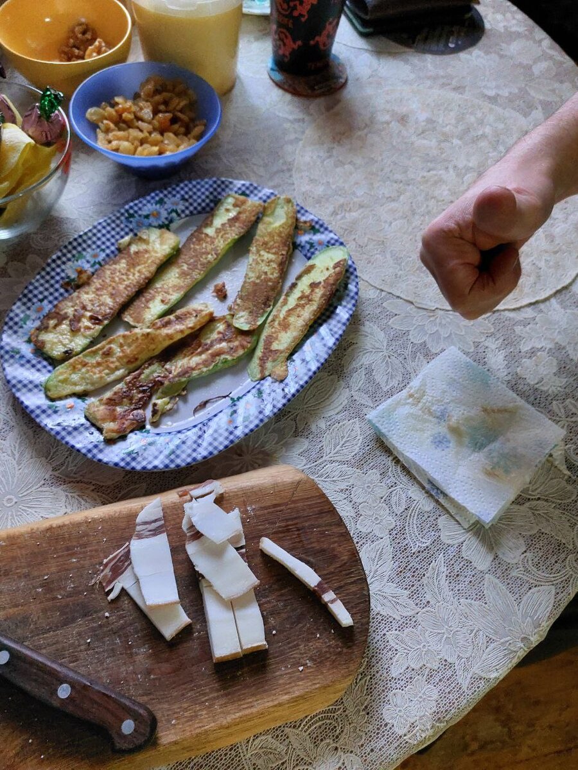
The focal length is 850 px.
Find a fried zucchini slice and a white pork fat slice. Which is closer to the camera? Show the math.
Fried zucchini slice: at (124, 353), depth ≈ 65.2 cm
White pork fat slice: at (153, 557), depth ≈ 54.6 cm
Depths: 54.6 < 65.2
Closer to the camera: white pork fat slice
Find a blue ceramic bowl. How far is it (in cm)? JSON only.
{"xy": [128, 88], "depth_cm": 78.3}
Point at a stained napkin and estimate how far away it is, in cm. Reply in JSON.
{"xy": [466, 436], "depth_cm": 63.1}
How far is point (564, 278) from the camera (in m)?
0.741
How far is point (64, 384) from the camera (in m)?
0.634
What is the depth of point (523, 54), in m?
0.928
